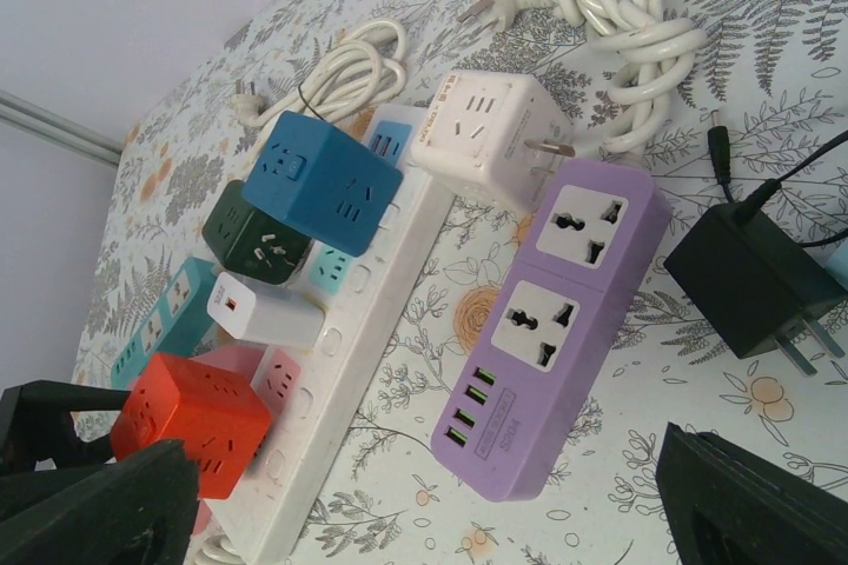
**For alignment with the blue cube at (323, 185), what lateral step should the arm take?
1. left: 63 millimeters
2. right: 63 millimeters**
1

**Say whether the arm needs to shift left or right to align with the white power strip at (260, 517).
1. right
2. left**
2

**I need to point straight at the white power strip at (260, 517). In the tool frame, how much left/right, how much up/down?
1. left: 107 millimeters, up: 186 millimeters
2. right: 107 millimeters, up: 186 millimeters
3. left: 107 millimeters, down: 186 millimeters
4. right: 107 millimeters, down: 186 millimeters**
3

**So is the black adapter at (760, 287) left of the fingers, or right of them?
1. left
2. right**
2

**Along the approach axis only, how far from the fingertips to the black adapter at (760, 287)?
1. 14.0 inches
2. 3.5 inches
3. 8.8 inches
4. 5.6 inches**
2

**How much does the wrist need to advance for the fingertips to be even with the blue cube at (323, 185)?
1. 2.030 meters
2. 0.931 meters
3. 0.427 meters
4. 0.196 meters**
4

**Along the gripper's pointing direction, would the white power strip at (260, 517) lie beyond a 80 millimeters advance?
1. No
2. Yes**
2

